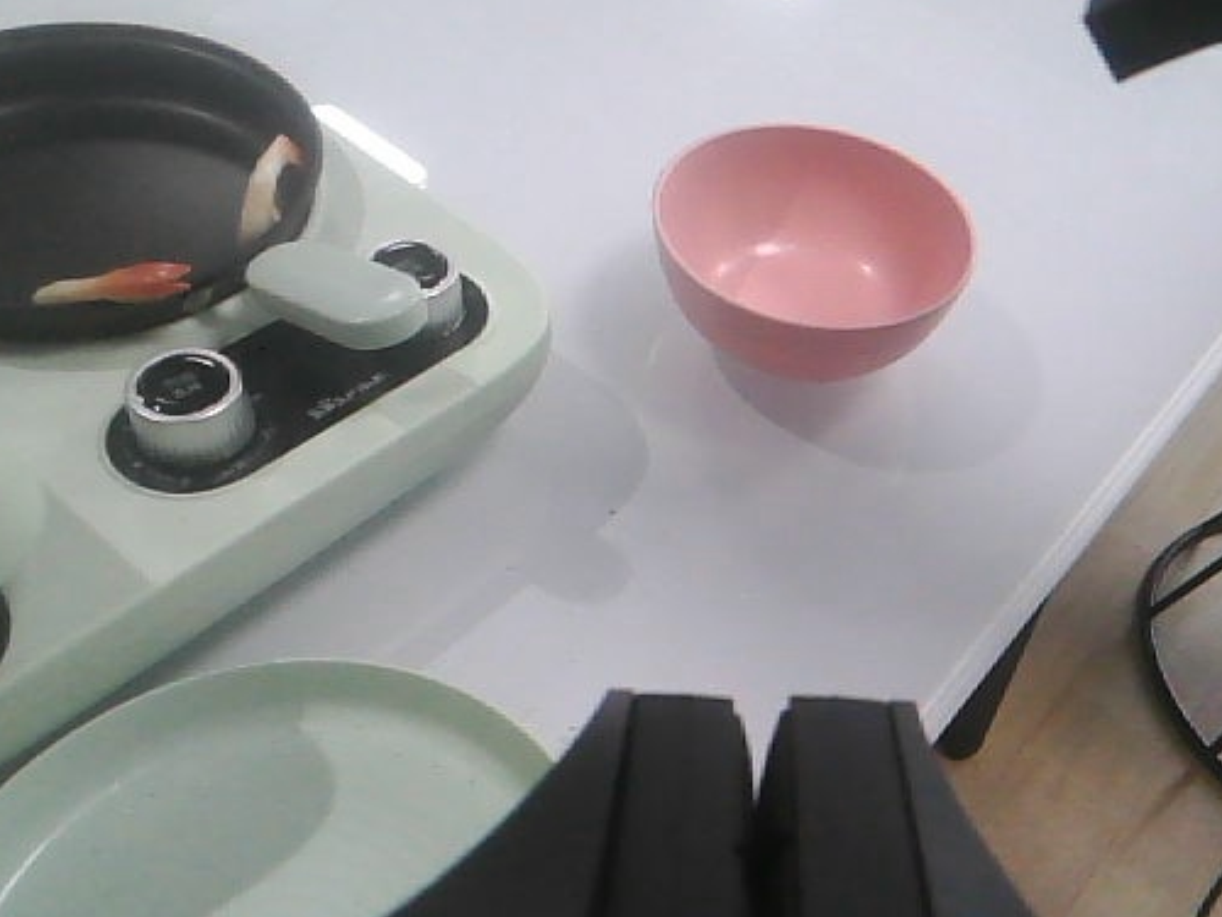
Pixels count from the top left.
Input: For the pink bowl located at (817, 253), is its width over 8.1 centimetres?
Output: yes
Input: the depth at the pink bowl located at (817, 253)?
Output: 55.1 centimetres
Input: How far does the plate located at (230, 822) sit from the pink bowl located at (817, 253)?
Output: 34.0 centimetres
Input: Hey, which is nearer the camera, the shrimp located at (262, 211) or the plate located at (230, 822)?
Output: the plate
